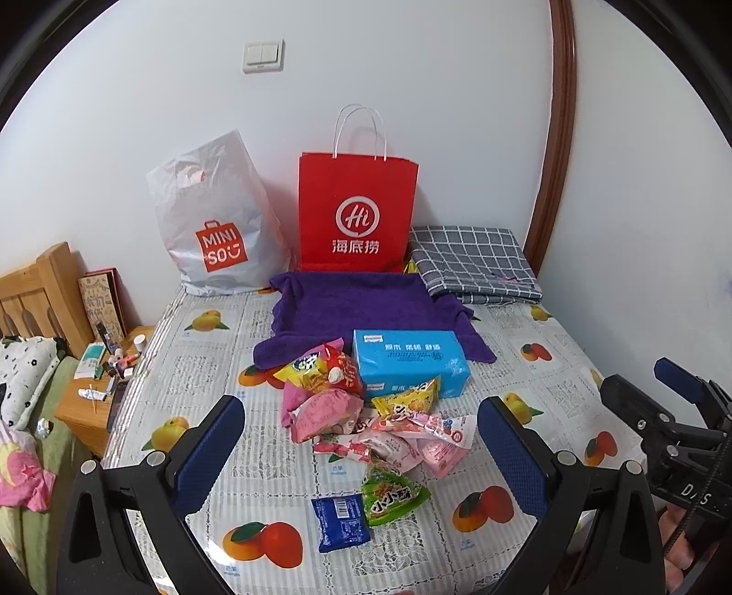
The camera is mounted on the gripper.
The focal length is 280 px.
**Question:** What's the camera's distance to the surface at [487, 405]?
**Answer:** 4.0 inches

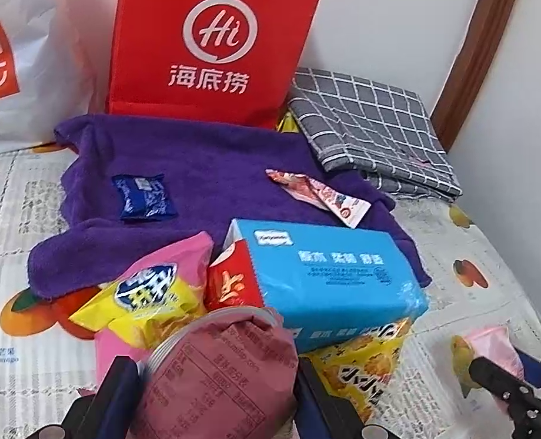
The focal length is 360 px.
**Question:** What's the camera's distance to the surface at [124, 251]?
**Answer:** 9.7 inches

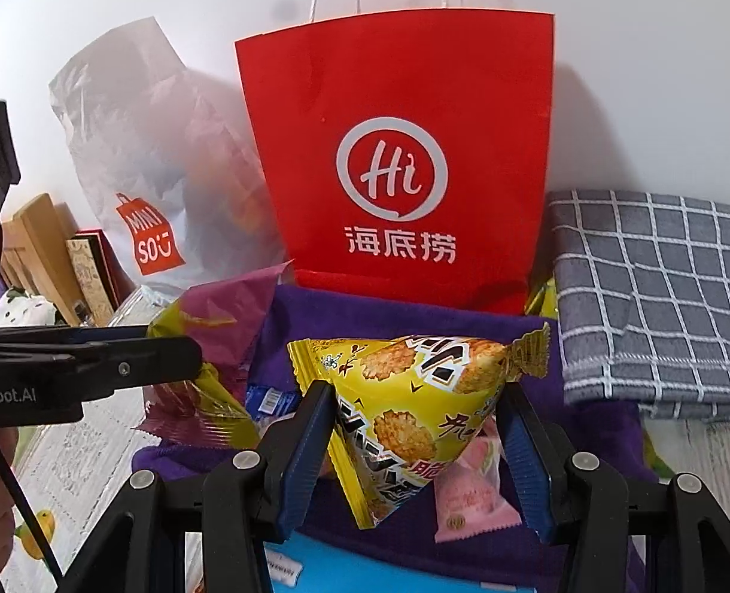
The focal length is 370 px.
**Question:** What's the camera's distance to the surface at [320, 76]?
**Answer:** 8.8 inches

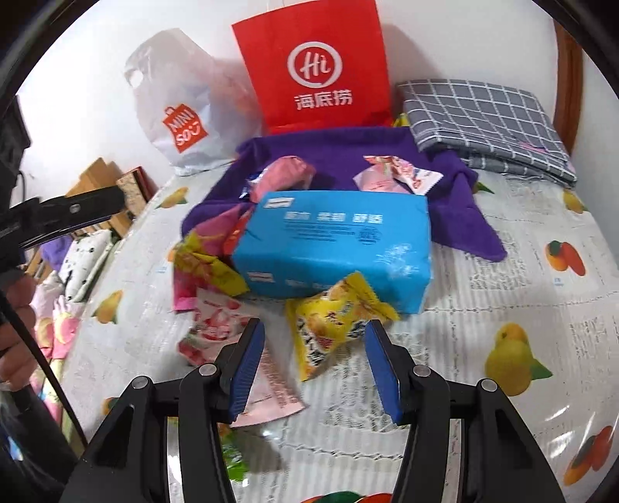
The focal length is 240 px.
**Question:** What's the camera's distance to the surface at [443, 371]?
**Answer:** 5.8 inches

